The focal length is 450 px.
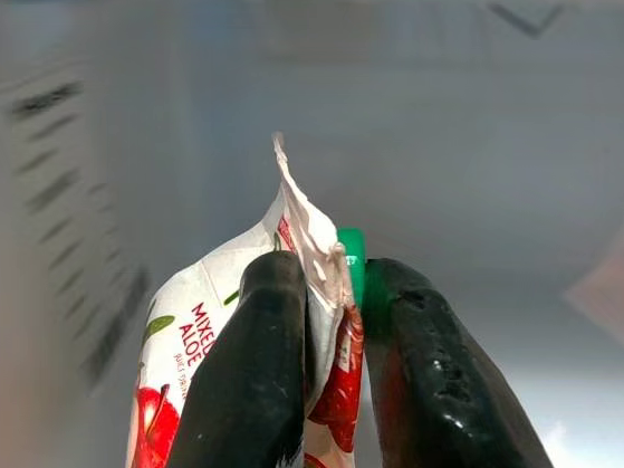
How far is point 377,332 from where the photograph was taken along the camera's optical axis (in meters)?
0.078

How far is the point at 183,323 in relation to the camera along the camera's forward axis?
0.128 meters

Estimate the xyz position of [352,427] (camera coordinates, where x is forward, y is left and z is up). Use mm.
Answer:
(86, -8, -36)

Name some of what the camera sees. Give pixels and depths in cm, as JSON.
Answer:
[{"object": "juice carton", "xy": [193, 317], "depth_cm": 12.8}, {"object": "green cap", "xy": [353, 255], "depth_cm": 8.8}]

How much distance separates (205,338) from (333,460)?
0.160ft

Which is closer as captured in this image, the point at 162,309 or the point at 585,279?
the point at 162,309

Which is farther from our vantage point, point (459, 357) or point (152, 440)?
point (152, 440)

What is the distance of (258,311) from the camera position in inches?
2.77

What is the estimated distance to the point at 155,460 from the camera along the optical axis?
10.7 centimetres

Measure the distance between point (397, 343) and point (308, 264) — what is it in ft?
0.073

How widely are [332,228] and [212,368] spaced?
0.111ft

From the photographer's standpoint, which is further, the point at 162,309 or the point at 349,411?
the point at 162,309

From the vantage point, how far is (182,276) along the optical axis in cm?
14.1

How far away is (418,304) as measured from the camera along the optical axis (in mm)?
74

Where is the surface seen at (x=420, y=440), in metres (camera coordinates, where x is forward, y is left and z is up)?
(0.062, -0.015, -0.028)

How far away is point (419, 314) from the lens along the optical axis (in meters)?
0.072

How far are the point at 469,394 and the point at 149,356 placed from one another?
0.300 feet

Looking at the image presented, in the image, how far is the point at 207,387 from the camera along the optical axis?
0.062 m
